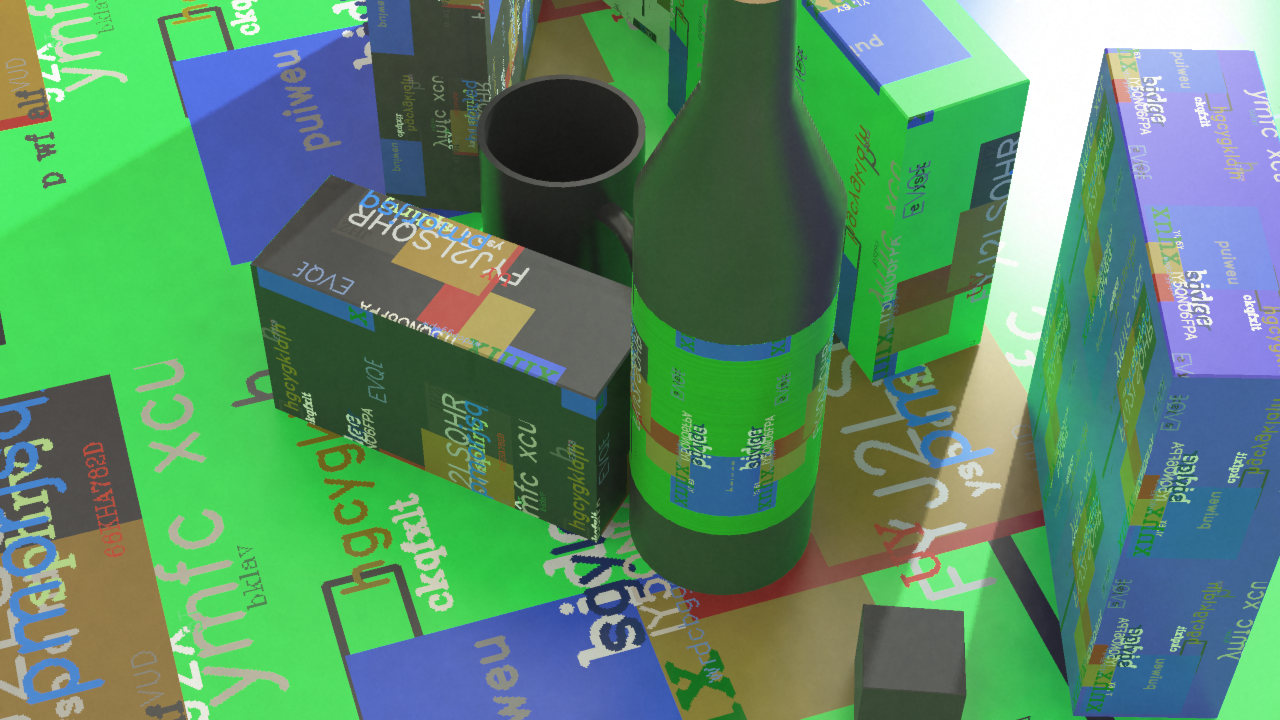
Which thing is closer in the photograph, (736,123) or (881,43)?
(736,123)

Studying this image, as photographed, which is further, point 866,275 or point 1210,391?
point 866,275

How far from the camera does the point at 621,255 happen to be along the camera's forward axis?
92.5cm

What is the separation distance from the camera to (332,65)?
1.088 m

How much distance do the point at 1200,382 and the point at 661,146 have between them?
199mm

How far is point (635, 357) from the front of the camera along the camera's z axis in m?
0.801

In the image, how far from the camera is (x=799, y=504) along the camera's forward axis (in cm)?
84.5

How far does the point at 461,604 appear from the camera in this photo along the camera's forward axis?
86.2cm

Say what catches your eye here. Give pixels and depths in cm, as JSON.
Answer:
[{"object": "cube", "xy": [909, 664], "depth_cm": 79.9}]

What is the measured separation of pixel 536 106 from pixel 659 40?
17.9 centimetres

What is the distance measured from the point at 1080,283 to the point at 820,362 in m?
0.116

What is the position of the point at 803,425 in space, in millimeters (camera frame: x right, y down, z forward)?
(62, 25, 806)

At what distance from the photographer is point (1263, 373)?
2.241 feet

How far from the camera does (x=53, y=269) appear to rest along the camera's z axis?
0.987m

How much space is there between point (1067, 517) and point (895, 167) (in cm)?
15.5

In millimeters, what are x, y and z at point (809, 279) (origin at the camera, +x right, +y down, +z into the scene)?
(59, -28, 743)

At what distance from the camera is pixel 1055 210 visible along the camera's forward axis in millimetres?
1022

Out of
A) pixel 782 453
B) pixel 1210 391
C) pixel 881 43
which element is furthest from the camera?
pixel 881 43
